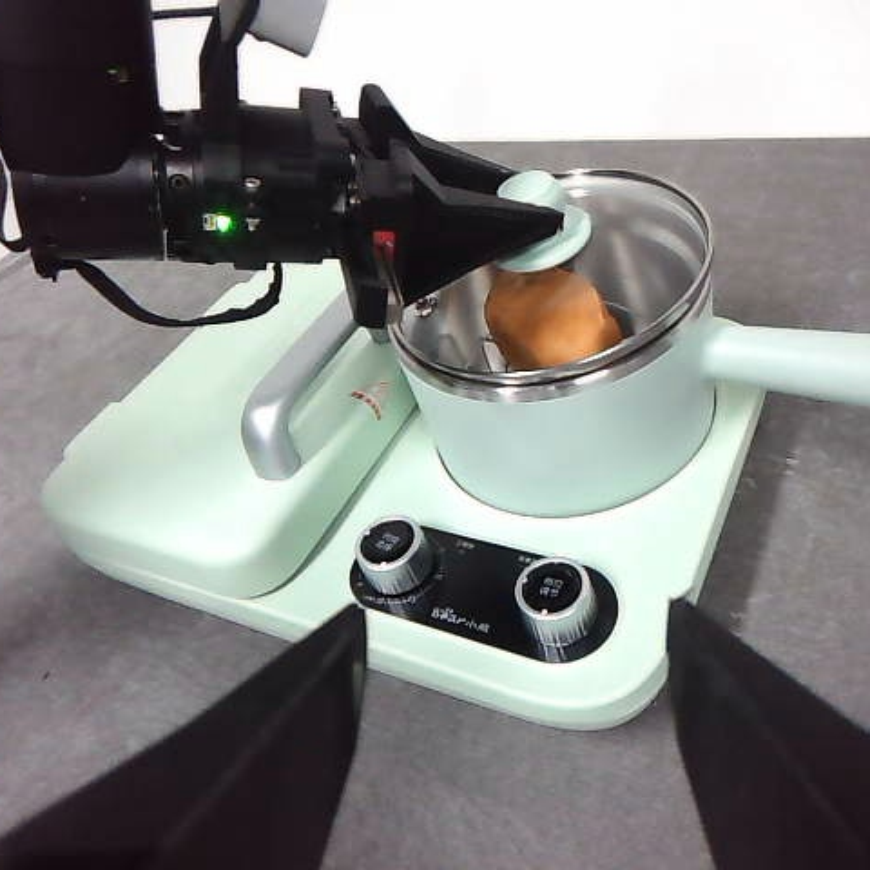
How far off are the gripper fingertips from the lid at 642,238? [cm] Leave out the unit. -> 32.4
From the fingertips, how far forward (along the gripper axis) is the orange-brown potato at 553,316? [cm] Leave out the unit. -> 26.7
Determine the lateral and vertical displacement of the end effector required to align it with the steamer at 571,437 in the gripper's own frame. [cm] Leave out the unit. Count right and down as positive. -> +2.6, +5.9
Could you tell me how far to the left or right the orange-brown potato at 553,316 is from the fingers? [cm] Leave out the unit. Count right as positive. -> +1.9
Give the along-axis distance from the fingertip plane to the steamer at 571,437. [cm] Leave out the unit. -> 22.8
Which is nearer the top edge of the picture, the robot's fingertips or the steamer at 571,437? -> the steamer at 571,437
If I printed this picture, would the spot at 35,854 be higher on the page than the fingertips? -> no
